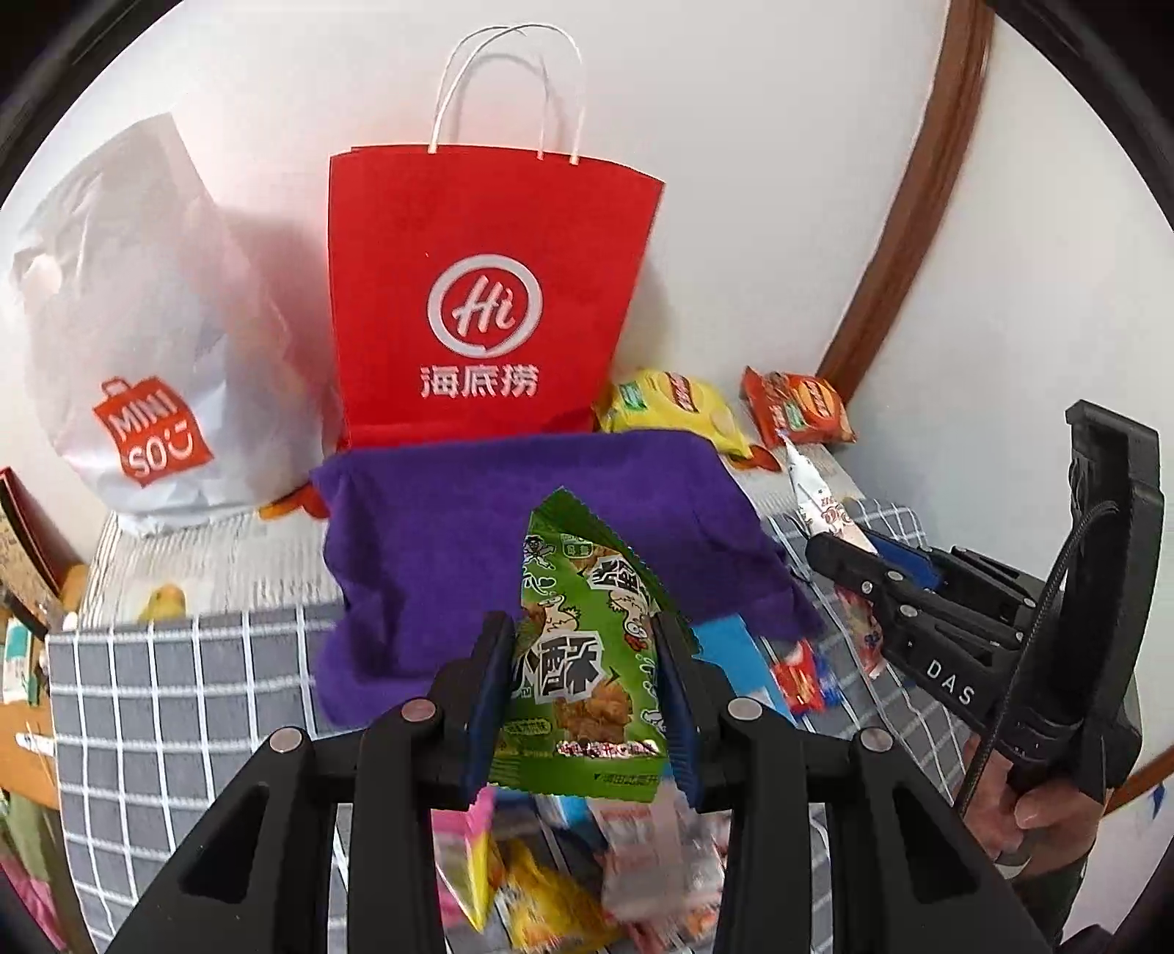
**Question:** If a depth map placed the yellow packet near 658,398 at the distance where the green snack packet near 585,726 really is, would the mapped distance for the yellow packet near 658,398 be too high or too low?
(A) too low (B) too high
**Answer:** (A) too low

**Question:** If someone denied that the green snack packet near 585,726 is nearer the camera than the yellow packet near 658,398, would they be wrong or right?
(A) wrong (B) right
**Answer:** (A) wrong

